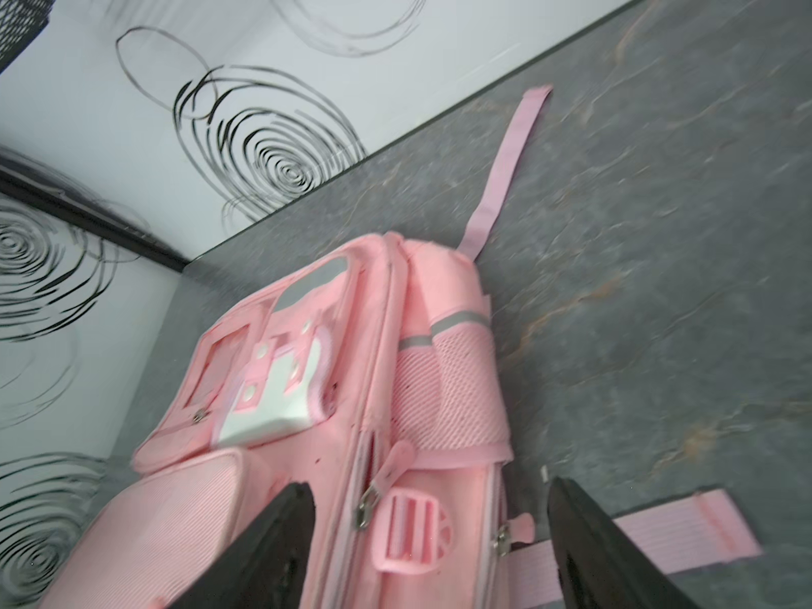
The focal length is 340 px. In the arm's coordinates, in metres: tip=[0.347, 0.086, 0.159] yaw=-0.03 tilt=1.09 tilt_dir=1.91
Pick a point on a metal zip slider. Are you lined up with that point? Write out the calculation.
Metal zip slider: at (401, 458)
Where the gripper would land if it went straight down: (569, 497)
Error right in the picture ≈ -0.060 m
Error up in the picture ≈ 0.017 m
Picture right, in the arm's axes = (cos(yaw), sin(yaw)) = (cos(-0.03), sin(-0.03)) = (1.000, -0.030)
Picture up, in the arm's axes = (-sin(yaw), cos(yaw)) = (0.030, 1.000)
Move = error right * picture right + error up * picture up = -0.060 * (1.000, -0.030) + 0.017 * (0.030, 1.000) = (-0.059, 0.019) m
Goal = tip + move = (0.347, 0.086) + (-0.059, 0.019) = (0.288, 0.105) m
Distance to move = sqrt((-0.059)^2 + 0.019^2) = 0.062 m
Lined up (within 0.02 m)? 0.062 >= 0.02, so no
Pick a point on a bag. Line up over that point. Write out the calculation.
Bag: at (343, 375)
Where the gripper would land if it went straight down: (569, 497)
Error right in the picture ≈ -0.107 m
Error up in the picture ≈ 0.067 m
Picture right, in the arm's axes = (cos(yaw), sin(yaw)) = (cos(-0.03), sin(-0.03)) = (1.000, -0.030)
Picture up, in the arm's axes = (-sin(yaw), cos(yaw)) = (0.030, 1.000)
Move = error right * picture right + error up * picture up = -0.107 * (1.000, -0.030) + 0.067 * (0.030, 1.000) = (-0.105, 0.070) m
Goal = tip + move = (0.347, 0.086) + (-0.105, 0.070) = (0.242, 0.156) m
Distance to move = sqrt((-0.105)^2 + 0.070^2) = 0.126 m
Lined up before the move (within 0.02 m)? 0.126 >= 0.02, so no
